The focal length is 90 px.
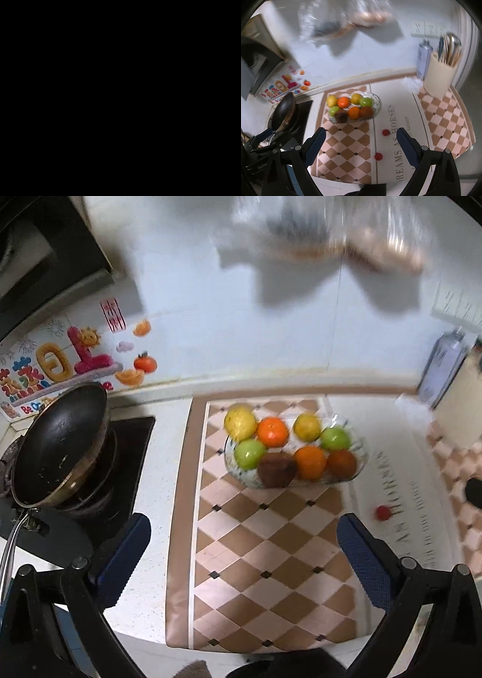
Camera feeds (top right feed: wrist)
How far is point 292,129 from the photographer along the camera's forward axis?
47.0 centimetres

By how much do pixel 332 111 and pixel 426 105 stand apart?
46.6 cm

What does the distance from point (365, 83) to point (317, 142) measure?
51.4 cm

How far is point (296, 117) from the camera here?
47.6cm

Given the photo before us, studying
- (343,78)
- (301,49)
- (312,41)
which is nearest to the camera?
(312,41)

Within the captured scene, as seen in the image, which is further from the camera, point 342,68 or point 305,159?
point 342,68

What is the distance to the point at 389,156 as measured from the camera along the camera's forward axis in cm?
30.5

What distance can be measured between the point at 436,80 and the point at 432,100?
0.115 m

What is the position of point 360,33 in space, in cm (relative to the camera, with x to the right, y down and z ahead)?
(-0.4, -31.9, 34.4)

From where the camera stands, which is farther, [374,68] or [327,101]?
[374,68]

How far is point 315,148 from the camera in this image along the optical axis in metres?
0.079

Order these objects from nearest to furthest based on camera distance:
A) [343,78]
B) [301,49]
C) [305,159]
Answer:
[305,159] < [301,49] < [343,78]

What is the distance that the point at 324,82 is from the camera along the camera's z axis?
592 mm

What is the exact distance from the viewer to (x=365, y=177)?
0.277 m

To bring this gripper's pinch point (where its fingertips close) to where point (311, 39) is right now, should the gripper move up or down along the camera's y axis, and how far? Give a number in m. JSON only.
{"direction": "up", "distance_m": 0.265}

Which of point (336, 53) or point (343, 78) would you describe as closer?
point (336, 53)

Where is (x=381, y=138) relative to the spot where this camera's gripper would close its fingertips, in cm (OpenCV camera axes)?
(8.5, 11.3, 22.8)

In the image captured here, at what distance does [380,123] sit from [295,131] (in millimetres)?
543

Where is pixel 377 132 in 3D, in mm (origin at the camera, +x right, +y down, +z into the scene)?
(71, 127, 379)

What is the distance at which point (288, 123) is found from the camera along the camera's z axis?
413mm

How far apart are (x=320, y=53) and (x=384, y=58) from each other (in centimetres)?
35.2

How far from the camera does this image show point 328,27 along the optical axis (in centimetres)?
23.5

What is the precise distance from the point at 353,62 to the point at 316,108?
1.222ft

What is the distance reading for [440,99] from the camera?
36.1 centimetres

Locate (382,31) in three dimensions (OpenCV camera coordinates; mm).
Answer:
(98, -330, 335)

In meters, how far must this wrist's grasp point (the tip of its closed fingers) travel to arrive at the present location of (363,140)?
0.276

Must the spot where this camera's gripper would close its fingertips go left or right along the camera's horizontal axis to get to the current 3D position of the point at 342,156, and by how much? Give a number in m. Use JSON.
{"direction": "left", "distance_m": 0.083}
